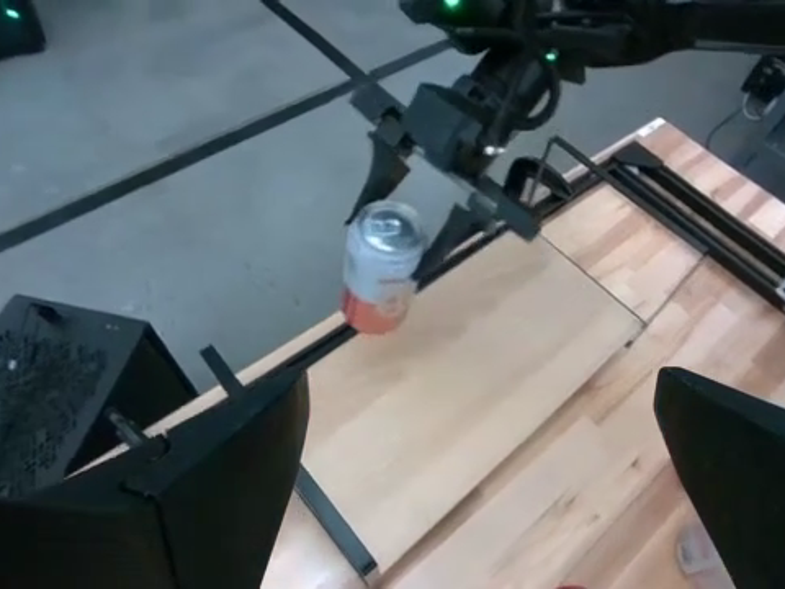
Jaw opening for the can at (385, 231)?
About 6 cm.
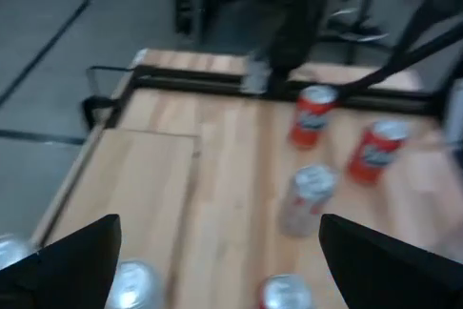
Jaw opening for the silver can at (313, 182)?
About 5 cm.
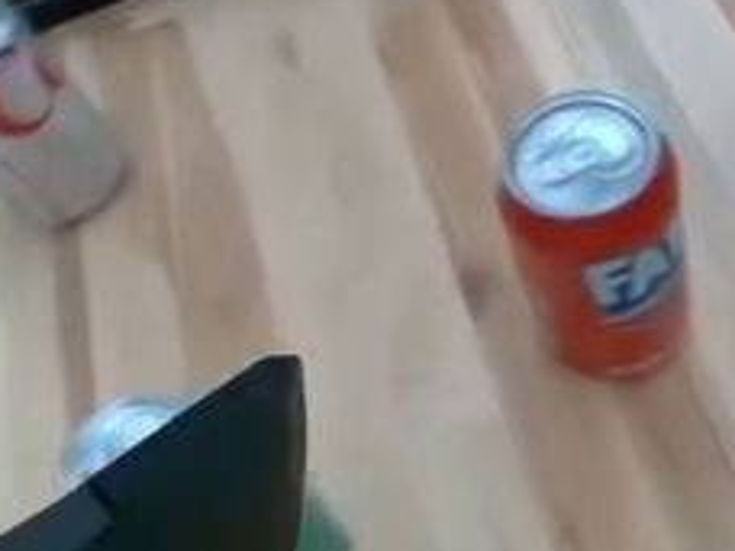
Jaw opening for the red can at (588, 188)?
About 6 cm.
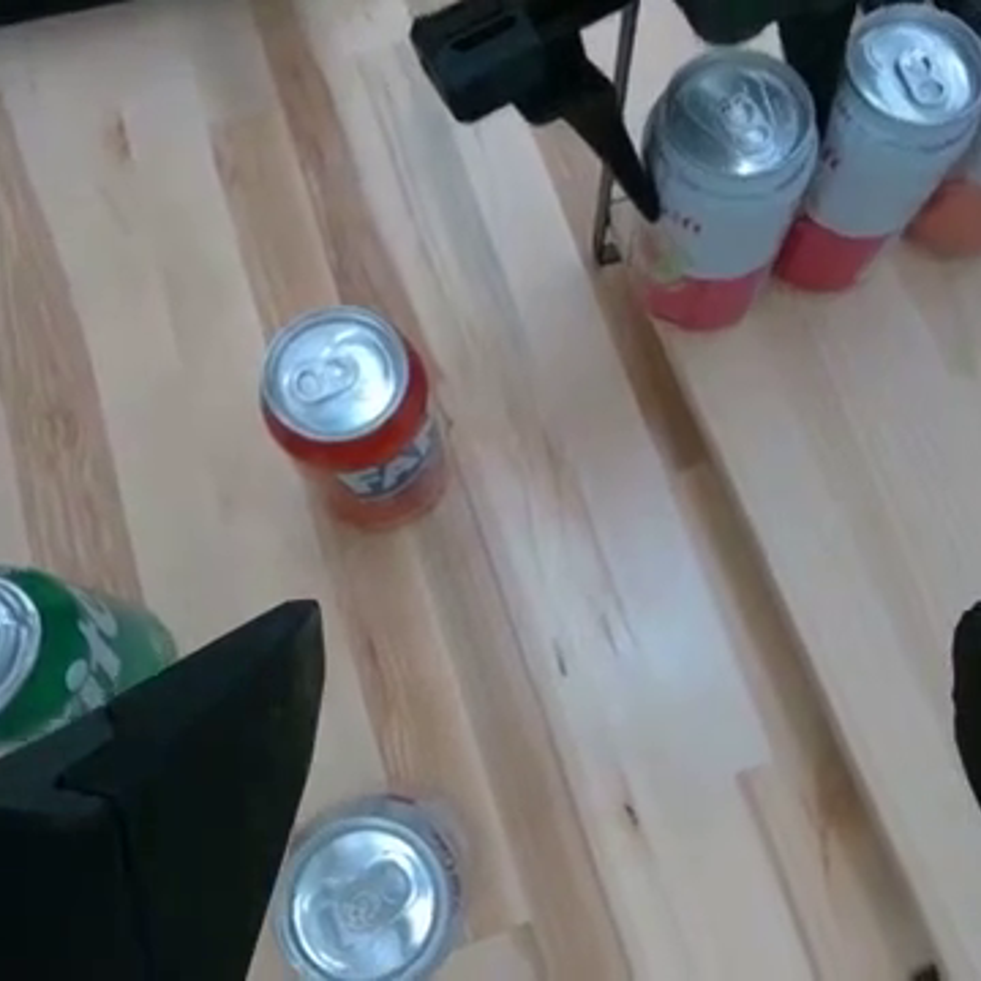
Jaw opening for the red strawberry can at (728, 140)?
About 6 cm.
